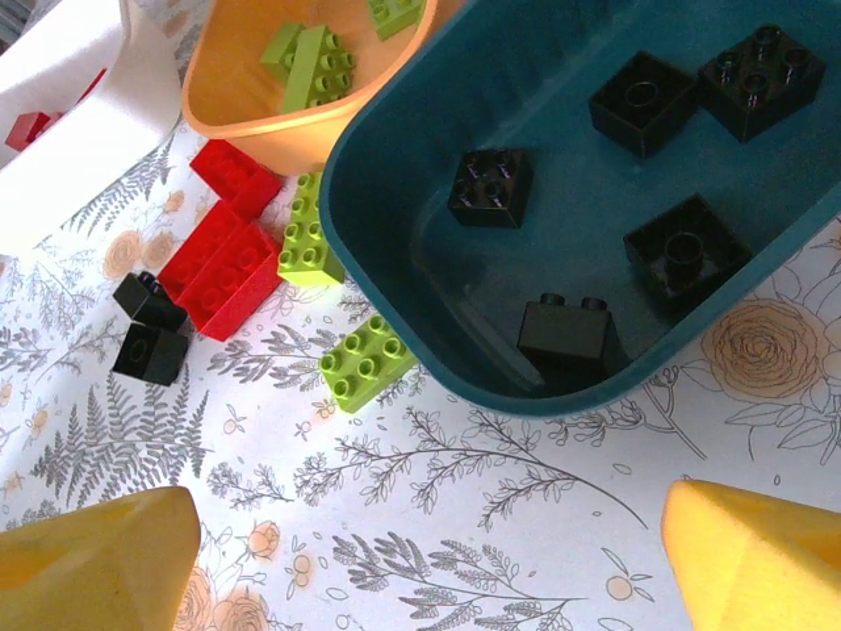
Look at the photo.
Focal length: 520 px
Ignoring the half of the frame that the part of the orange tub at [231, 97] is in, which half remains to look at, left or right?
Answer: right
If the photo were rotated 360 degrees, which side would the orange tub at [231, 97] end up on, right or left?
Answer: left
